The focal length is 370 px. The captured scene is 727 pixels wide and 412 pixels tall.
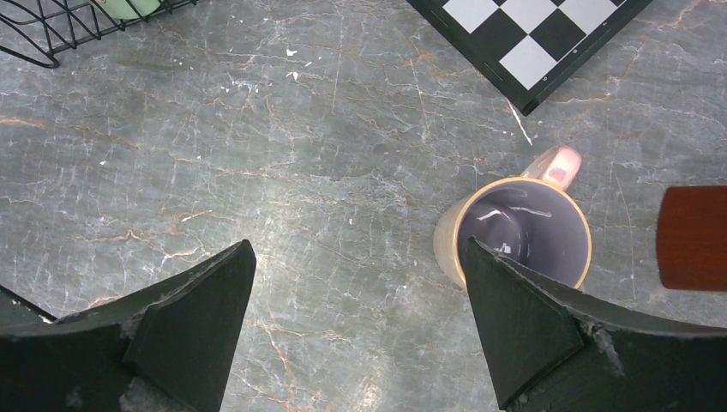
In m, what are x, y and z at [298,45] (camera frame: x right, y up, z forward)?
(-0.064, 0.166, 0.378)

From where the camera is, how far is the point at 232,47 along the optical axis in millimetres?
384

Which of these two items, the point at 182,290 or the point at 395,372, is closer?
the point at 182,290

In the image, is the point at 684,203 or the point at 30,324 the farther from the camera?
the point at 30,324

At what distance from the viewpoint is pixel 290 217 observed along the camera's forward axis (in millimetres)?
364

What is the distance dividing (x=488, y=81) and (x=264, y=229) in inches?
10.33

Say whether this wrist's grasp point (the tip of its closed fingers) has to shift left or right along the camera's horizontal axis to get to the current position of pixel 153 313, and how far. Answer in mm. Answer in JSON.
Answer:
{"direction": "left", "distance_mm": 43}

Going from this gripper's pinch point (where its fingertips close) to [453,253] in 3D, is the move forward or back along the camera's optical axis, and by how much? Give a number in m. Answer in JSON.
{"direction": "forward", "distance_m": 0.087}

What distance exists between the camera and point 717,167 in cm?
33.6

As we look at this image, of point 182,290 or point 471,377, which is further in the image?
point 471,377

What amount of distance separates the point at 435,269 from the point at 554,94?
20.2 centimetres

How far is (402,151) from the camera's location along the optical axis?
14.19 inches

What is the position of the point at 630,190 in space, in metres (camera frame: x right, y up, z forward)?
(0.249, 0.016, 0.341)

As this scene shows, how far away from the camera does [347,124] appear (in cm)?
36.7

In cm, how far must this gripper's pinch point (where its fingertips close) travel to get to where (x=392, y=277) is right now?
21.0

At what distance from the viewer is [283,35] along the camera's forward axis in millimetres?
380

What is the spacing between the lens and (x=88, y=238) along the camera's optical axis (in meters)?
0.379

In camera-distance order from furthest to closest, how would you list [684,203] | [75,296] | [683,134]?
[75,296]
[683,134]
[684,203]

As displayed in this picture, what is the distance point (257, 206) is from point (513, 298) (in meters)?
0.304

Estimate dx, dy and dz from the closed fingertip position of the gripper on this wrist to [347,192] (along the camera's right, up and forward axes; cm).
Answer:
(-1.2, 3.1, 21.2)

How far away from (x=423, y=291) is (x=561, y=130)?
201mm

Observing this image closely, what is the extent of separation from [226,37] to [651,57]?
0.420 metres

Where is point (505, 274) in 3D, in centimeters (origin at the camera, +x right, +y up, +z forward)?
(4.2, -2.0, 10.8)

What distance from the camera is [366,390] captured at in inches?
13.55

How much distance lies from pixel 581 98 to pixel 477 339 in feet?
0.814

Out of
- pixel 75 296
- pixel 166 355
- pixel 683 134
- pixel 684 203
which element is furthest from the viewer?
pixel 75 296

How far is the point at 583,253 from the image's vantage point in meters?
0.230
